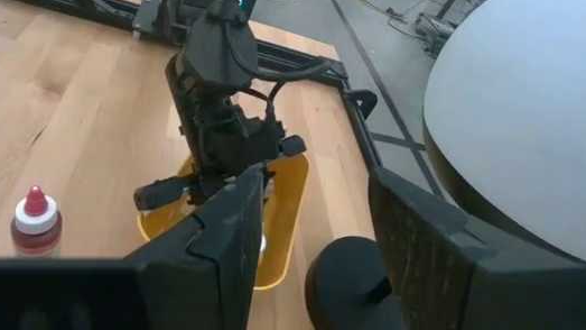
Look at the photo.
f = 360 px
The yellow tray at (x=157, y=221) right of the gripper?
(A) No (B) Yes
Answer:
(A)
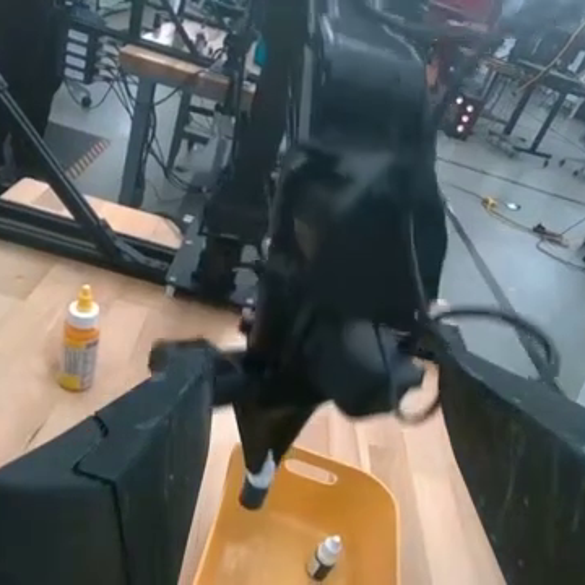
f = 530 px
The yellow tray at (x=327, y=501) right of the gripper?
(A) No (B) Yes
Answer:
(B)
